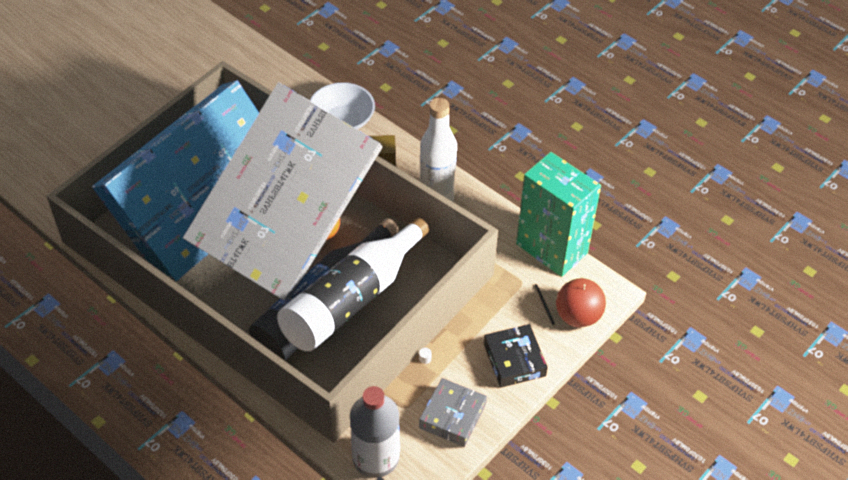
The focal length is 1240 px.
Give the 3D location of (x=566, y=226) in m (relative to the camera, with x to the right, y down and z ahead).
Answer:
(0.223, -0.021, 1.944)

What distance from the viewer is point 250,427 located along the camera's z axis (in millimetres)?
2926

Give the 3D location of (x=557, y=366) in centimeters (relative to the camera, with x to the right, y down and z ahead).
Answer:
(20.8, 19.8, 193.7)

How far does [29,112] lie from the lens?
2.256 metres

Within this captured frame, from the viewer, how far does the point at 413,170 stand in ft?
7.160

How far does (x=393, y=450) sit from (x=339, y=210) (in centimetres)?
36.8

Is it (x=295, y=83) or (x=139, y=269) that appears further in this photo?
(x=295, y=83)

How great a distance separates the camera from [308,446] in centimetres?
184.4

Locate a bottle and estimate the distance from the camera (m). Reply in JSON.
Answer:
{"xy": [438, 152], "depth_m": 2.011}

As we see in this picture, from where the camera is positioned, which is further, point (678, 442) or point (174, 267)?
point (678, 442)

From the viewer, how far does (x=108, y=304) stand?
10.294 ft

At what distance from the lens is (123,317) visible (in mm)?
3114

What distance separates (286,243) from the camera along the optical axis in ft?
6.105

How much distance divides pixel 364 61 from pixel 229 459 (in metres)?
1.350

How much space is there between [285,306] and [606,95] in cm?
200.8

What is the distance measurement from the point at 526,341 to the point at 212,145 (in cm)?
60.1

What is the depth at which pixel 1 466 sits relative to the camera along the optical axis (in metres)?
2.157

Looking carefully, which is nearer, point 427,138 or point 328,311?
point 328,311
